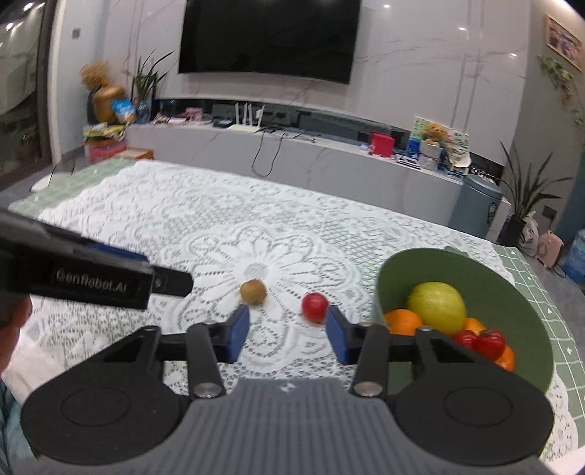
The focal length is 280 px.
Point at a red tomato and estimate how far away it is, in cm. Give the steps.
Pixel: (313, 304)
Edges: (309, 320), (318, 293)
Apparent span = sqrt((318 - 309)^2 + (320 - 293)^2) = 28 px
Physical span ≈ 2.9 cm
Distance from the camera = focal length * physical span / apparent span = 280 * 2.9 / 28 = 29.0 cm
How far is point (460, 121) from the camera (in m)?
1.385
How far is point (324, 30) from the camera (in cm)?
125.4
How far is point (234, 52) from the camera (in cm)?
145.0
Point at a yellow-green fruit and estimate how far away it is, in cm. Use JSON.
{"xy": [437, 302], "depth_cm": 23.2}
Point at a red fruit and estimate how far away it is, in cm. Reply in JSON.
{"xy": [490, 344], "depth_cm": 17.9}
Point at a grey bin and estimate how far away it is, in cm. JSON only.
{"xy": [480, 197], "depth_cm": 114.8}
